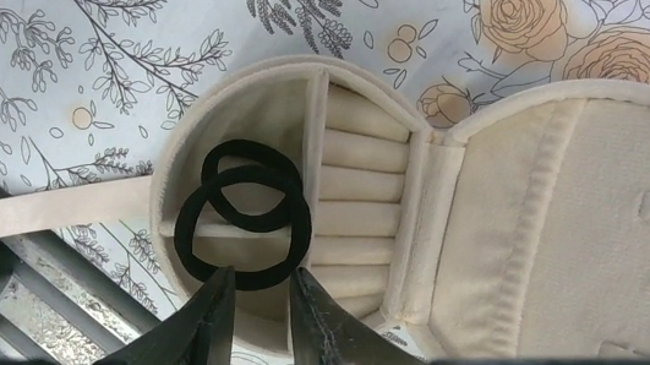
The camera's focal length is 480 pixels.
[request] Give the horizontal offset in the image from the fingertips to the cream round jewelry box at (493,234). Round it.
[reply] right by 7 centimeters
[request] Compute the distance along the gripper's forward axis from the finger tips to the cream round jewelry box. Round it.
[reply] 1 centimeter
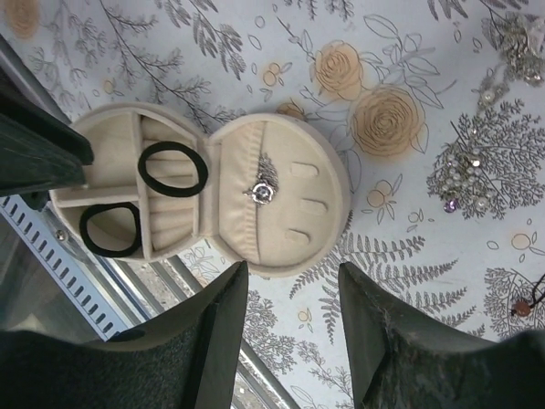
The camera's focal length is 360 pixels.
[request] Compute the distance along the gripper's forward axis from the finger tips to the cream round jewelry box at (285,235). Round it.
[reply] 6 centimeters
